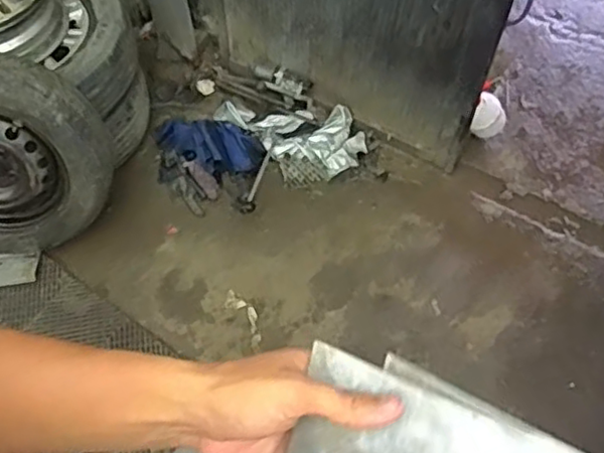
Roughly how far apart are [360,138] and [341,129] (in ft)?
0.20

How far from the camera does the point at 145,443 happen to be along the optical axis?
427 millimetres

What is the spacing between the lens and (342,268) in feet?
5.89

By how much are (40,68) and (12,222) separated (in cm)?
41.9

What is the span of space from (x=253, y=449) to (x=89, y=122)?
121.2 centimetres

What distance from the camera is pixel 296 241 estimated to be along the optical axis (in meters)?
1.82

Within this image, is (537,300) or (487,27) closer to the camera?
(487,27)

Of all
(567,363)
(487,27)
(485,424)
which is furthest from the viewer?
(567,363)

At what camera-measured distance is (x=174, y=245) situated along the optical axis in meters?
1.81

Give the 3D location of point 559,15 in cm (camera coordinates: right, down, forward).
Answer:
(87.4, -72.3, 224.0)

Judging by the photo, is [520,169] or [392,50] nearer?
[392,50]

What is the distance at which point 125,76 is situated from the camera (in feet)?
5.69

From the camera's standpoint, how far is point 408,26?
1.60 m

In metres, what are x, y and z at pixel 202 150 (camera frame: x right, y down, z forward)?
(-0.291, -0.223, 1.877)

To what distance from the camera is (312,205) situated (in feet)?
6.12

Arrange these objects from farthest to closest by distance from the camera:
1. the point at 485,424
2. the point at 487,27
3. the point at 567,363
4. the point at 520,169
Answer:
the point at 520,169 → the point at 567,363 → the point at 487,27 → the point at 485,424

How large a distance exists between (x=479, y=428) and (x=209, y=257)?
1.42 metres

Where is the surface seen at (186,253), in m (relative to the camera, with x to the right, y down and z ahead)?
(-0.318, 0.071, 1.784)

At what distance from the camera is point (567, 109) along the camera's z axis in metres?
2.04

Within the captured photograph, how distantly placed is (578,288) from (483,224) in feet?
0.92

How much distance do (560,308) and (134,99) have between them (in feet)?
4.19

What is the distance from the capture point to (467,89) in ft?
5.42

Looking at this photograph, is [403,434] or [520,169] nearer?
[403,434]
